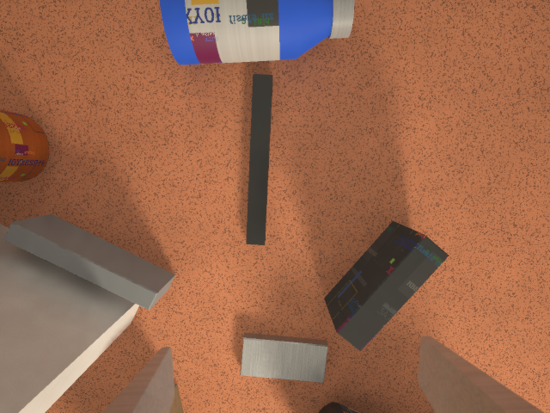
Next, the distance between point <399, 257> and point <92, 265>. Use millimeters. 209
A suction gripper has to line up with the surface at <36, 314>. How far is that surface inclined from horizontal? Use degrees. 90
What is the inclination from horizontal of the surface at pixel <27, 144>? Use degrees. 90
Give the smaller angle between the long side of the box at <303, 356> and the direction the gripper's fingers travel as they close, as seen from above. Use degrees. 6
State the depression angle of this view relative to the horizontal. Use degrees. 84
